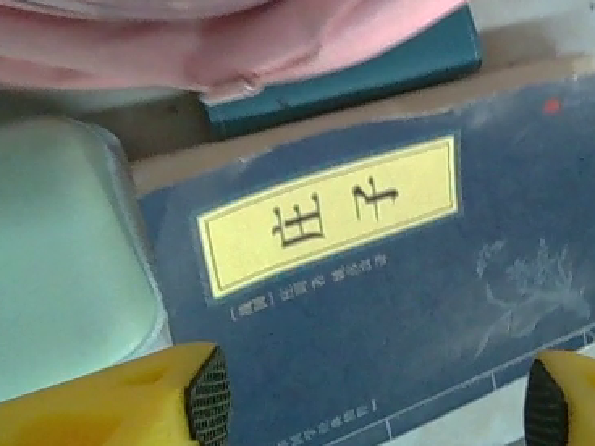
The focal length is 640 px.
[request] Estimate depth: the dark blue book. Use cm.
[reply] Looks like 23.0 centimetres.
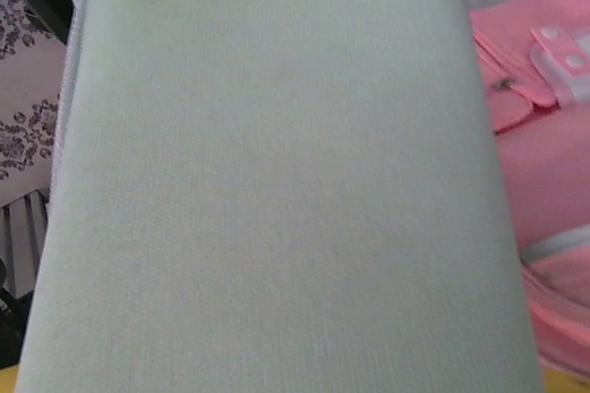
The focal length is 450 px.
[request] Estimate depth: the pouch seen at x=576, y=169. Use cm.
[reply] Looks like 26.7 centimetres.
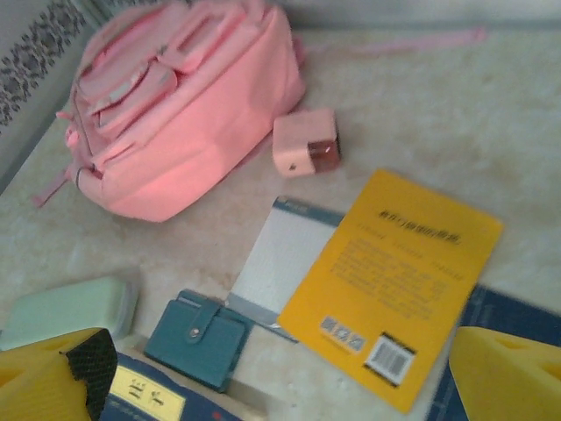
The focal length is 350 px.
[request] Estimate depth: the yellow book. Use cm.
[reply] Looks like 34.3 centimetres.
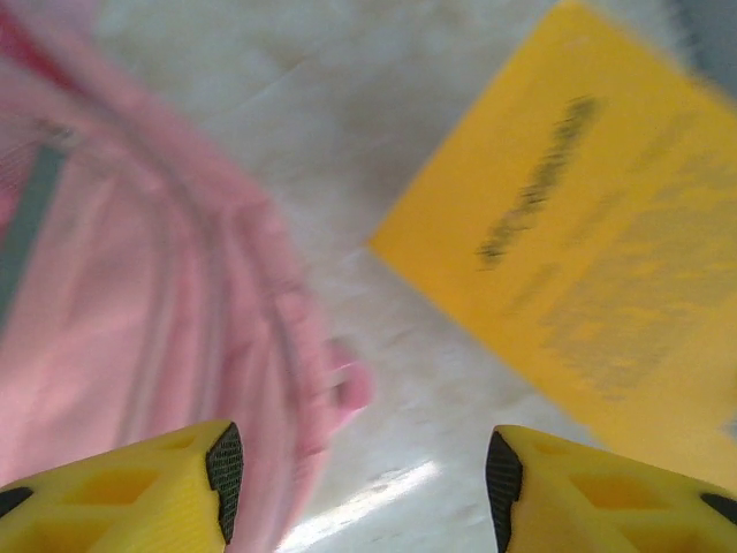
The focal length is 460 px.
[request] Estimate depth: the yellow book seen at x=587, y=230. Use cm.
[reply] Looks like 19.7 centimetres.
